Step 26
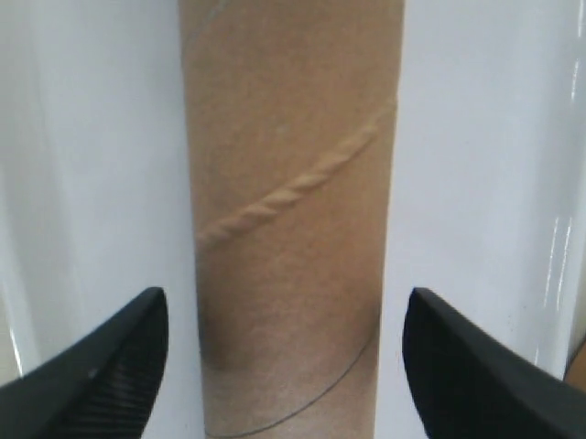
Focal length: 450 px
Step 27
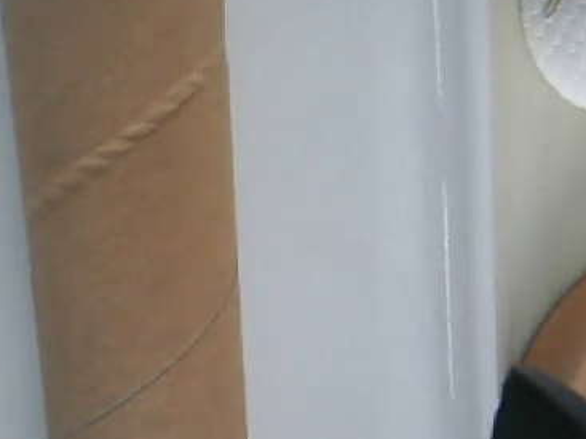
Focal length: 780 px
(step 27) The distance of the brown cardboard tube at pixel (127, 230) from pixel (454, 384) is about 14.3 cm.
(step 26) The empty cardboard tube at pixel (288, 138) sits 8.4 cm from the camera.
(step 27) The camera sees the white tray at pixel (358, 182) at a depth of 24.4 cm.
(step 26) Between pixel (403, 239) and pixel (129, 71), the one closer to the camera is pixel (129, 71).
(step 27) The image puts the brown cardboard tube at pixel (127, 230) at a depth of 16.2 cm.
